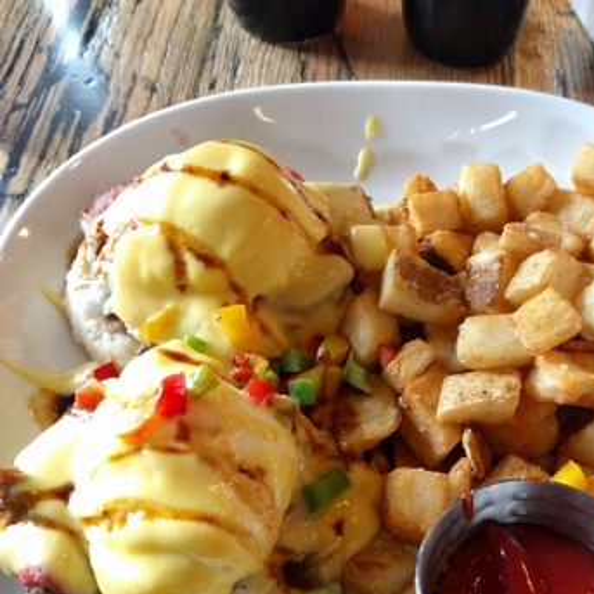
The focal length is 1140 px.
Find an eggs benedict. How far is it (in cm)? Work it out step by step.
Location: (205, 255)
Opposite edges: (66, 290), (329, 224)
Span in the image = √((329 − 66)² + (290 − 224)²) = 271 px
Actual span ≈ 8.1 cm
Depth = focal length × actual span ÷ span in the image = 1140 × 8.1 ÷ 271 = 34.1 cm
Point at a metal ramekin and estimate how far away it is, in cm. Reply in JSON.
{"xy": [568, 523], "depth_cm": 31.0}
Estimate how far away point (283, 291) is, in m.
0.350
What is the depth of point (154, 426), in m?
0.290
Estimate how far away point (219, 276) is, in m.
0.335
